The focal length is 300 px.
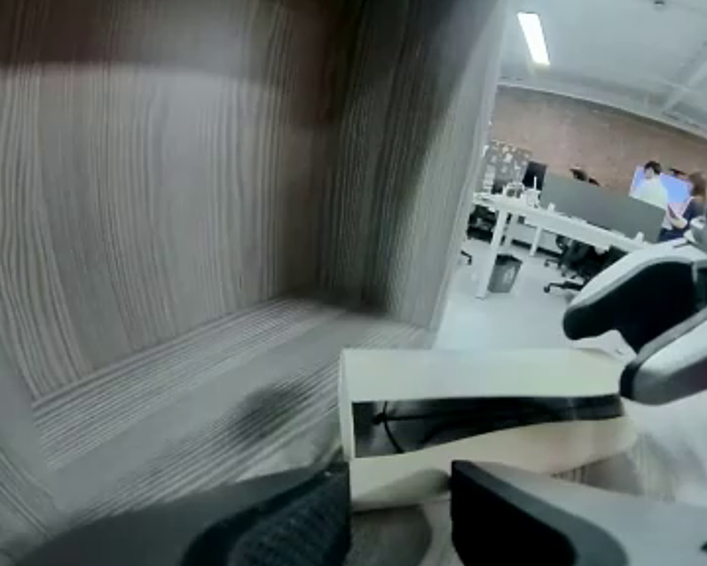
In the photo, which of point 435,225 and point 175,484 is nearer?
point 175,484

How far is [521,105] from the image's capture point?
13.439ft

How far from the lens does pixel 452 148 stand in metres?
0.193

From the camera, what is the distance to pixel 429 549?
8.6cm

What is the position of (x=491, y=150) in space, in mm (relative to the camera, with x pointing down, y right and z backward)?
(-1076, 1063, -2097)

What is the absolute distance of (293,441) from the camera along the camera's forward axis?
0.131 metres

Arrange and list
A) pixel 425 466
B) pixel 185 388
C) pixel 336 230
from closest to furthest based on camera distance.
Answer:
pixel 425 466 < pixel 185 388 < pixel 336 230

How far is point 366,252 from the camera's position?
26.3cm

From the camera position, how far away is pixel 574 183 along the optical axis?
163.0 centimetres

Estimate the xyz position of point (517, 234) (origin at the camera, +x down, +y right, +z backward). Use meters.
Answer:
(-0.710, 2.254, -3.713)

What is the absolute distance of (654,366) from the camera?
8.5 cm

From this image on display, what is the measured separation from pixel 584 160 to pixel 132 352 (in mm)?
5513

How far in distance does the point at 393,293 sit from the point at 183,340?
0.169 m

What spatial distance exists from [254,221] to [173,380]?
0.414 feet

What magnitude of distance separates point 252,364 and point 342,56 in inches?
9.80

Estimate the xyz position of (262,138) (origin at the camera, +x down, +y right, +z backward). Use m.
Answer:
(-0.105, -0.067, -0.205)

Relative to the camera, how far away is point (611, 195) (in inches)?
57.87

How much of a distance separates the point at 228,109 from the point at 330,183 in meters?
0.109

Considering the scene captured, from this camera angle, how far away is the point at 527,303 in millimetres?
2190

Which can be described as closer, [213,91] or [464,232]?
[213,91]

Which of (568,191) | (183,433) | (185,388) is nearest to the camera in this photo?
(183,433)

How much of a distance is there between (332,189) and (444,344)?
16.7 centimetres

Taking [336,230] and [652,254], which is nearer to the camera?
[652,254]
